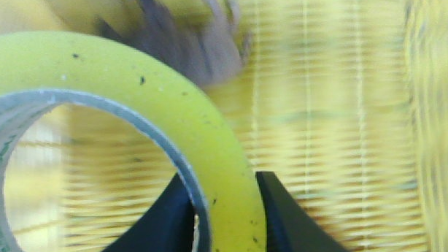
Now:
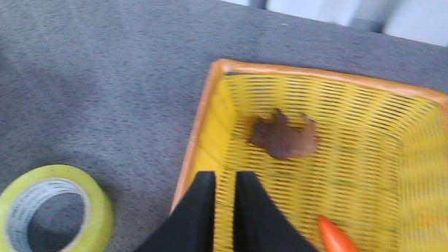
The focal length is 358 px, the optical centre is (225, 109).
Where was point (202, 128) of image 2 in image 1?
out of view
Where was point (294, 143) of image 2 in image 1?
[193, 64]
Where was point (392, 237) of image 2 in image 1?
[408, 201]
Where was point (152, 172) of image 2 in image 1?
out of view
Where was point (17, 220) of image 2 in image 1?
out of view
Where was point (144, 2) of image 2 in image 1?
out of view
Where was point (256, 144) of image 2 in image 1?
hidden
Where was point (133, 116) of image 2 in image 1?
out of view
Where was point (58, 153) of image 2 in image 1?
out of view
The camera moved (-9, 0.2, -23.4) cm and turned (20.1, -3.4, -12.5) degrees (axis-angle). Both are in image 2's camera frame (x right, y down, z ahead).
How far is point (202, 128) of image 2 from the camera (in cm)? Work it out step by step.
Same point in image 1: out of view, so can't triangulate
Depth by eye ≈ 39.0 cm
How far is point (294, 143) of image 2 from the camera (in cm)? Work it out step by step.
Same point in image 1: (193, 64)
Lens distortion: small
Without the rotation = (193, 64) rotated by (-20.1, 3.4, 12.5) degrees = (211, 187)
Disparity in x = 211 − 294 = -83 px
Pixels from centre = 211 − 225 = -14 px
Depth = (focal length × move right − pixels from centre × move ahead) ÷ disparity = (358 × (-9) − (-14) × (-23.4)) ÷ (-83) = (-3222 − 327.6) ÷ (-83) = -3549.6 ÷ (-83) = 42.8 cm
